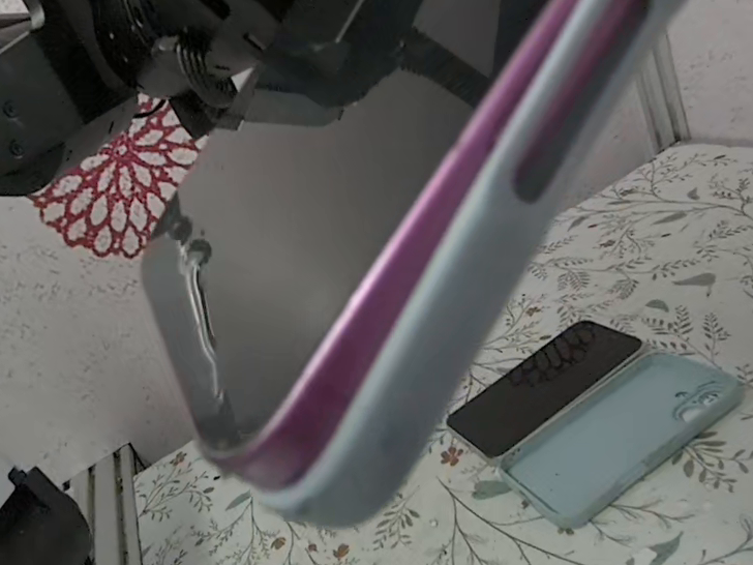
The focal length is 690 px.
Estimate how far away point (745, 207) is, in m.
0.630
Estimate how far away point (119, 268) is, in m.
0.731
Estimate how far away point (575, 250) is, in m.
0.701
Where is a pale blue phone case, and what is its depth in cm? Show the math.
Pixel: (667, 396)
Endpoints: (531, 501), (708, 365)
Span in pixels = √((708 − 531)² + (501 − 365)²) = 223 px
True span ≈ 15.4 cm
Depth = focal length × true span ÷ span in pixels = 690 × 15.4 ÷ 223 = 47.7 cm
